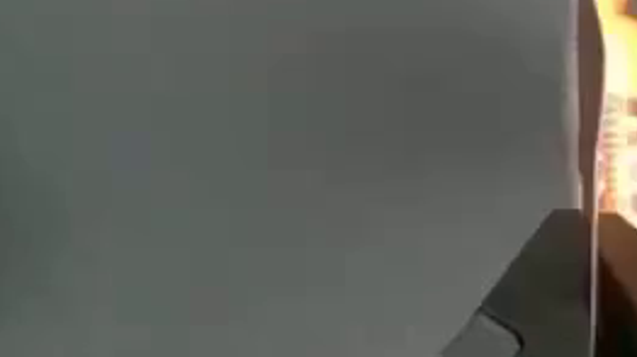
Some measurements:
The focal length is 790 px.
the surface at <382, 248> depth estimate (centimetres): 23.4
distance the surface at <509, 180> to the surface at <49, 236> (centimetres): 12.5
the surface at <49, 236> distance from lens (centimetres): 23.1
the surface at <241, 355> distance to camera (centimetres): 23.9
the surface at <509, 180> depth from viewpoint (centimetres): 23.0
the surface at <79, 268> distance from viewpoint (centimetres): 23.3
the surface at <258, 180> observed depth (centimetres): 22.9
Distance (the surface at <241, 355>, the surface at <79, 268>) (centimetres): 5.0
